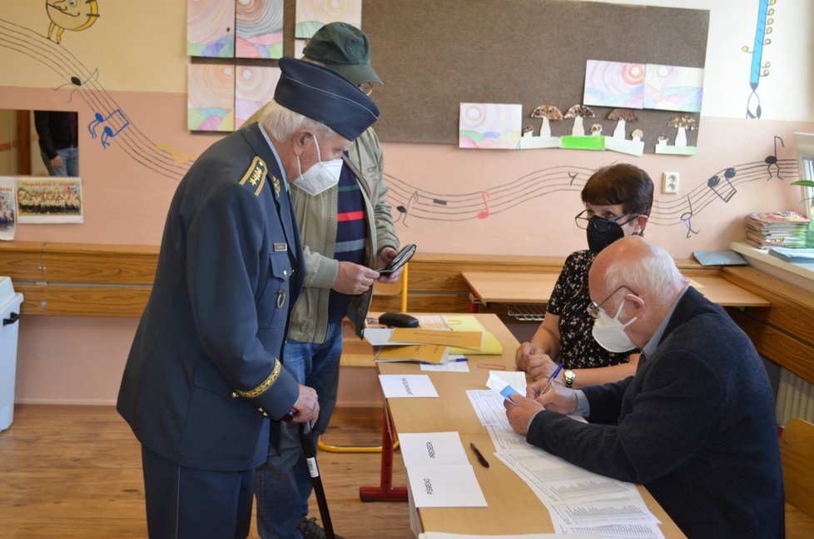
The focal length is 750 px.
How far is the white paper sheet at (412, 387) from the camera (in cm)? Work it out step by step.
Edge pixels: (380, 386), (434, 385)
Actual size ≈ 15.1 cm
Apparent size = sqrt((434 - 380)^2 + (386 - 385)^2) = 54 px
Distance from the camera = focal length * actual size / apparent size = 750 * 15.1 / 54 = 209.7 cm
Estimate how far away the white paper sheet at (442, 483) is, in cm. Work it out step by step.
Edge pixels: (408, 487), (480, 485)
Actual size ≈ 14.5 cm
Apparent size = sqrt((480 - 408)^2 + (487 - 485)^2) = 72 px
Distance from the camera = focal length * actual size / apparent size = 750 * 14.5 / 72 = 151.0 cm
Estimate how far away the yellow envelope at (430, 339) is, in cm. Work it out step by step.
Edge pixels: (391, 336), (482, 340)
Actual size ≈ 30.5 cm
Apparent size = sqrt((482 - 391)^2 + (340 - 336)^2) = 91 px
Distance from the camera = focal length * actual size / apparent size = 750 * 30.5 / 91 = 251.4 cm
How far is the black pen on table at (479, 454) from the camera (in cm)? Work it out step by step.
Edge pixels: (469, 443), (488, 468)
Actual size ≈ 6.9 cm
Apparent size = sqrt((488 - 469)^2 + (468 - 443)^2) = 31 px
Distance from the camera = focal length * actual size / apparent size = 750 * 6.9 / 31 = 166.9 cm
